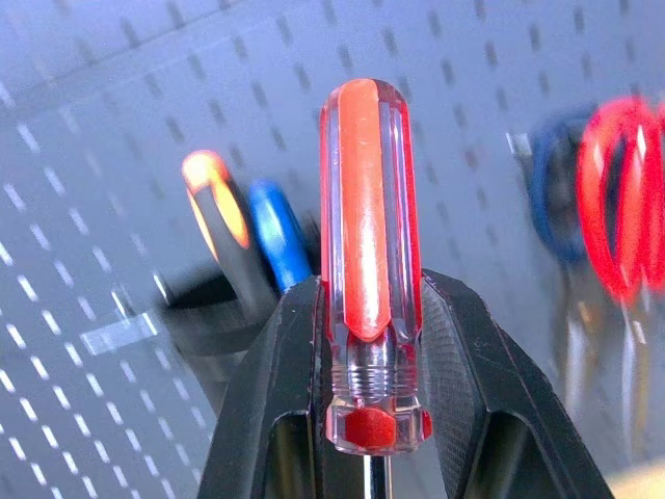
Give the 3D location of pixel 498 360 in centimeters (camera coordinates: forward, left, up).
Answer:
(6.6, -2.7, -1.8)

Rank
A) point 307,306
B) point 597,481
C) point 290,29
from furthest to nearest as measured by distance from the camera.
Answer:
point 290,29, point 307,306, point 597,481

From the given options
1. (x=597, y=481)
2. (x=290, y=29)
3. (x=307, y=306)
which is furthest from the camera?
(x=290, y=29)

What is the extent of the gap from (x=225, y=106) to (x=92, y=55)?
7.5 cm

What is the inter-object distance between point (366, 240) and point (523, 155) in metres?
0.20

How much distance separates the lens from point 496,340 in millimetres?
70

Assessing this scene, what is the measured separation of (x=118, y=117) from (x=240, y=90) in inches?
2.77

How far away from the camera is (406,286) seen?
0.09 m

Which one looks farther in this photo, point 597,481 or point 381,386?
point 381,386

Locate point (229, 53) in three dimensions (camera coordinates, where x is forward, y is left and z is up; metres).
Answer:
(0.226, 0.056, 0.110)

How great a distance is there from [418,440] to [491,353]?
0.03m

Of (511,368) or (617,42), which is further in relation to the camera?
(617,42)

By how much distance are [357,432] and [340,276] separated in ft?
0.11

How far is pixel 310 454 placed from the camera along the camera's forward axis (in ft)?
0.21

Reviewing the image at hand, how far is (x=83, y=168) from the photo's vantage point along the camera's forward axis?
0.24 metres

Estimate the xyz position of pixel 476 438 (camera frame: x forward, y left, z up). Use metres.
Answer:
(0.062, -0.022, -0.029)

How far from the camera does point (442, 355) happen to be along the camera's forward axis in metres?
0.08

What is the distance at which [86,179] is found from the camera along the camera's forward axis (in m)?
0.24

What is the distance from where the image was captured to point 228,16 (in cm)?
22.0

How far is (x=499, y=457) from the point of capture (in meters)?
0.06

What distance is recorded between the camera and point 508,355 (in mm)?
67

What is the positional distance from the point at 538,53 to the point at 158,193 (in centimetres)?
23.8
